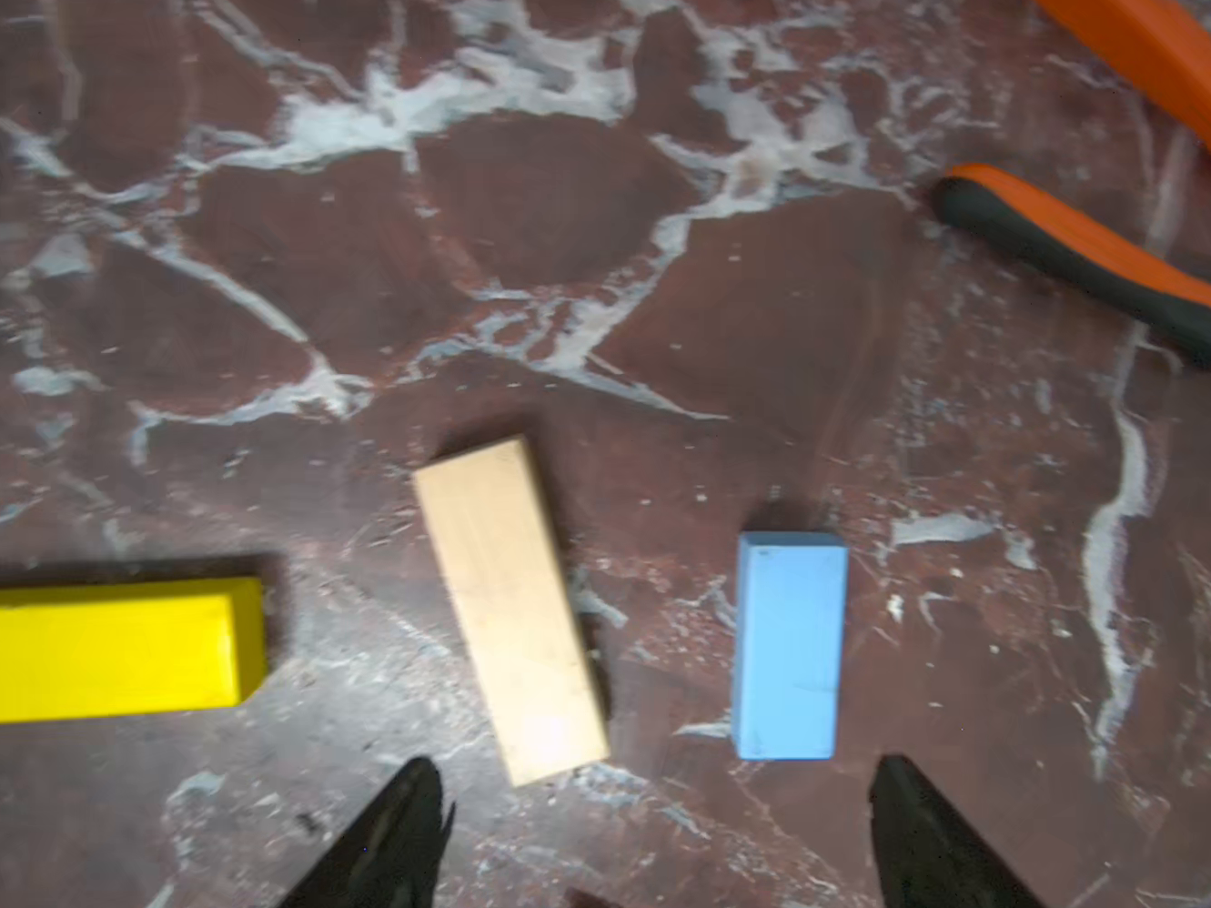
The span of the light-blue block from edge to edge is 1.2 inches.
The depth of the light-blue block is 7.0 inches.
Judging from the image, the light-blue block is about 2.5 inches long.
